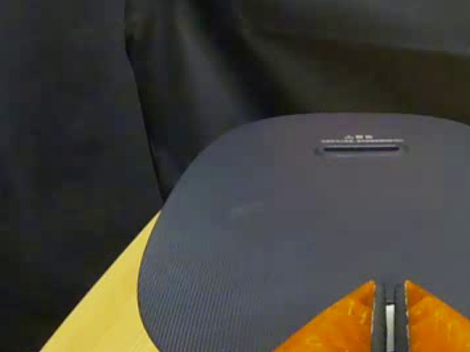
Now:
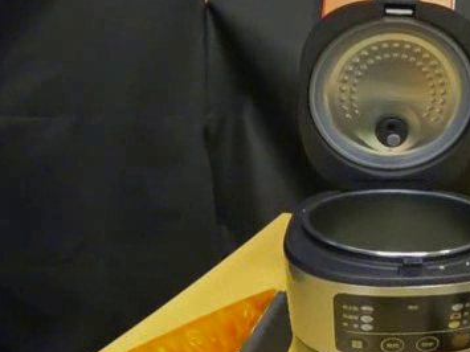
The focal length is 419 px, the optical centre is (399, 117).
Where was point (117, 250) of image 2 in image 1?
[43, 203]
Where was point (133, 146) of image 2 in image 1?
[42, 74]
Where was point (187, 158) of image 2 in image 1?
[110, 79]
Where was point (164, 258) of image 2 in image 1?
[98, 203]
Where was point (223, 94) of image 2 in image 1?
out of view
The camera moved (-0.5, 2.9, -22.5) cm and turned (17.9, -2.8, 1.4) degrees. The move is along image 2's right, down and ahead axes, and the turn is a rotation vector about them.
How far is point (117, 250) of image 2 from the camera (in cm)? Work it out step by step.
Same point in image 1: (43, 203)
Lens distortion: too large to triangulate
Depth by eye ≈ 71.2 cm
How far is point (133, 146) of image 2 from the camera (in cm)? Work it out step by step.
Same point in image 1: (42, 74)
Lens distortion: too large to triangulate
Depth by eye ≈ 75.4 cm
